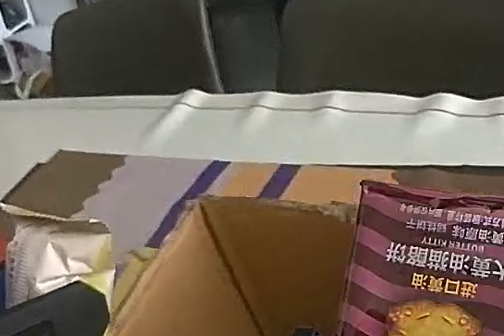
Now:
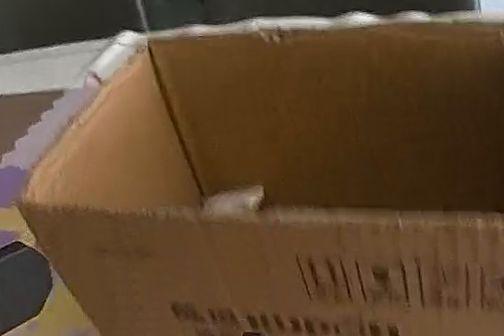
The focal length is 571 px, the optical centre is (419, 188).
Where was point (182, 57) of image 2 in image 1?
[245, 232]
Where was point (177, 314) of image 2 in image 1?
out of view
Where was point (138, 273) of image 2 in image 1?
out of view
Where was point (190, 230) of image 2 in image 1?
out of view
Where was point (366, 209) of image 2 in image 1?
out of view
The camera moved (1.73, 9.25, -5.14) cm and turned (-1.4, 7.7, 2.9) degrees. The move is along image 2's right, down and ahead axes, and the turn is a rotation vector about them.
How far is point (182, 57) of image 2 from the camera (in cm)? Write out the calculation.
In image 1: (245, 232)
Lens distortion: too large to triangulate
Depth: about 31.1 cm
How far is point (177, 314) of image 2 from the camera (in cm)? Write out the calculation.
In image 1: out of view, so can't triangulate
Depth: about 23.4 cm
